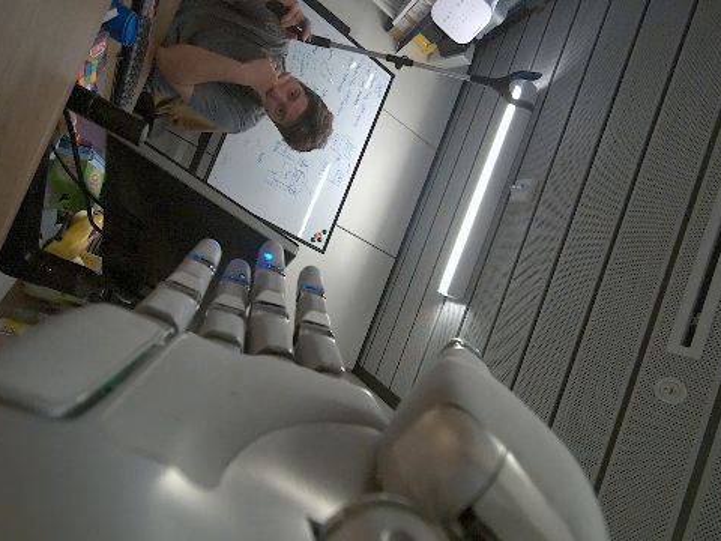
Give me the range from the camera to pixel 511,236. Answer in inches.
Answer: Around 68 in
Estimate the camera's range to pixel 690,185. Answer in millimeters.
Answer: Around 1187 mm
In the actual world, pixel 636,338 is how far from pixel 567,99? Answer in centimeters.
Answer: Around 115 cm
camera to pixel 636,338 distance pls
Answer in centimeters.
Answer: Around 115 cm
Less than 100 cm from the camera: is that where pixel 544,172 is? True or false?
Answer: False
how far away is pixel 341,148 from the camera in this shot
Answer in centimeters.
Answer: Around 200 cm
